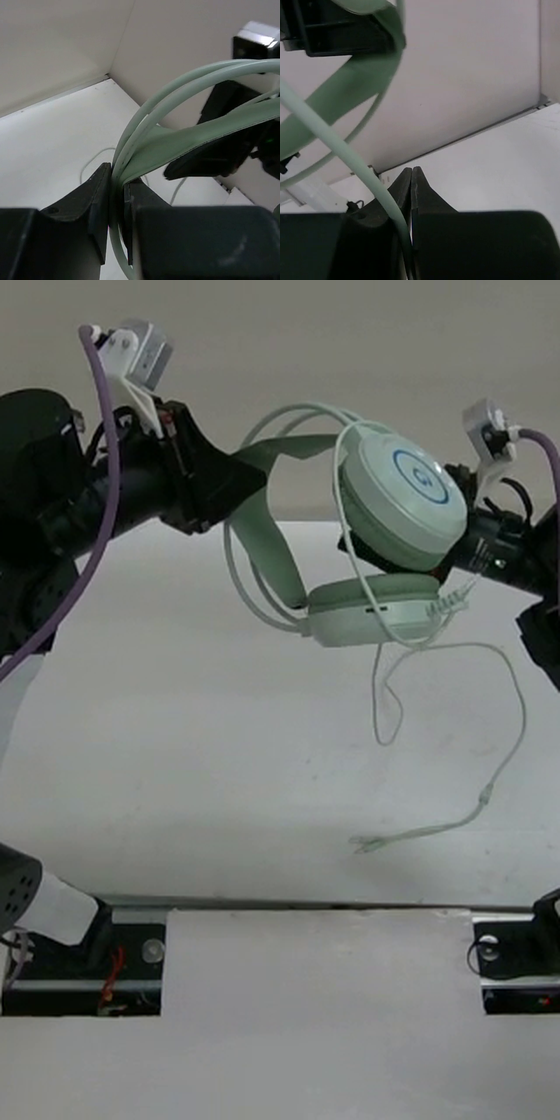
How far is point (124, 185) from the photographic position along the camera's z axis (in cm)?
10.7

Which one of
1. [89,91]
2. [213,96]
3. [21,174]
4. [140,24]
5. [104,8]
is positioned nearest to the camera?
[213,96]

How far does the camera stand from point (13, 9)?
501 mm

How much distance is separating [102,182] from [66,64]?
30.19 inches

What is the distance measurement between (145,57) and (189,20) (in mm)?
217

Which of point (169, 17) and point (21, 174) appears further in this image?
point (169, 17)

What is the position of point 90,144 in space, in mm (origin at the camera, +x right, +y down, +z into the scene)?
(-169, 17, 774)

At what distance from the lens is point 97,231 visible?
0.074 m

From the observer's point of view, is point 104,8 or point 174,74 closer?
point 104,8

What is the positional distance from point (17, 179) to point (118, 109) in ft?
1.530

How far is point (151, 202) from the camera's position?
0.082 m

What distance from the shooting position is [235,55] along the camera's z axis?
0.836 ft

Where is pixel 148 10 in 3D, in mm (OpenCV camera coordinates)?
(29, -454, 801)

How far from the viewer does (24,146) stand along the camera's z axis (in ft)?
2.215

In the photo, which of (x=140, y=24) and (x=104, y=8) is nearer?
(x=104, y=8)

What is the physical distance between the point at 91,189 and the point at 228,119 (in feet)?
0.256

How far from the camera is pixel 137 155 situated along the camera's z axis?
120 mm

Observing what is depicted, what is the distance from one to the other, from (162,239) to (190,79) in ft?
0.346

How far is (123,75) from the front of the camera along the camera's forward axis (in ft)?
3.307

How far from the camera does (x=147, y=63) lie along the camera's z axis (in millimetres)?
902

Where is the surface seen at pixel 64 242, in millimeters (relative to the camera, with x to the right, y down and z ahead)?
(-16, 22, 47)

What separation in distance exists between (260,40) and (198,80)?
0.519ft

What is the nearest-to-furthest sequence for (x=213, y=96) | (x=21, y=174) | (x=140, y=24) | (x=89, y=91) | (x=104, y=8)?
1. (x=213, y=96)
2. (x=21, y=174)
3. (x=104, y=8)
4. (x=140, y=24)
5. (x=89, y=91)
